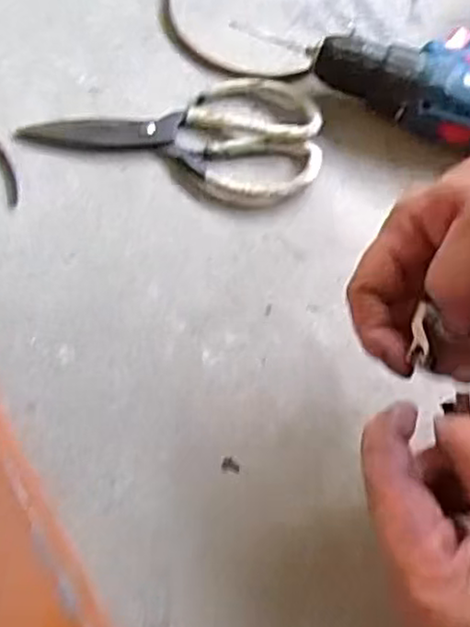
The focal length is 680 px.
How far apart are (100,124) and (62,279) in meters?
0.12

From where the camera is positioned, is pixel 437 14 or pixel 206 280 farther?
pixel 437 14

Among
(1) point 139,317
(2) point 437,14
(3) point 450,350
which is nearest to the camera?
(3) point 450,350

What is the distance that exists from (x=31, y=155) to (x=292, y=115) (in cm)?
18.3

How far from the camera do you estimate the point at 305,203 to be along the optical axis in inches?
17.99

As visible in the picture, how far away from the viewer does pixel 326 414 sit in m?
0.41

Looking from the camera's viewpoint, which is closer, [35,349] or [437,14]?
[35,349]

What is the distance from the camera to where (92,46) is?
0.50 metres

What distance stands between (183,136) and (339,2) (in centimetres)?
18.3

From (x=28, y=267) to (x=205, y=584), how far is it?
217 millimetres

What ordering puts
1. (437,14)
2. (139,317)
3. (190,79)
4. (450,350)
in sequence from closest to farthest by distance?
1. (450,350)
2. (139,317)
3. (190,79)
4. (437,14)

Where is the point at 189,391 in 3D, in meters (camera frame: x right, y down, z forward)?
(-0.027, 0.047, 0.407)

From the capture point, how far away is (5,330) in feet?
1.32

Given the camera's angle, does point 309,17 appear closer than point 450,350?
No

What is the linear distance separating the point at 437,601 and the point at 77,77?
41.2cm

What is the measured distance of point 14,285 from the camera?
1.376ft

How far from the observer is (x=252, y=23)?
0.52 meters

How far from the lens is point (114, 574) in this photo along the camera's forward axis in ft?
1.19

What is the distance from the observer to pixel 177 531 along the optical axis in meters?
0.38

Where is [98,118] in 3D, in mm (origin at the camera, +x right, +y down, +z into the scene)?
(-96, -137, 472)

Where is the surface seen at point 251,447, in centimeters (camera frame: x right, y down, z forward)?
(0.9, 7.8, 39.8)

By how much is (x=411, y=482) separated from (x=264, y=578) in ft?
0.47

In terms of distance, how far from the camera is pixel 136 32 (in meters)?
0.51
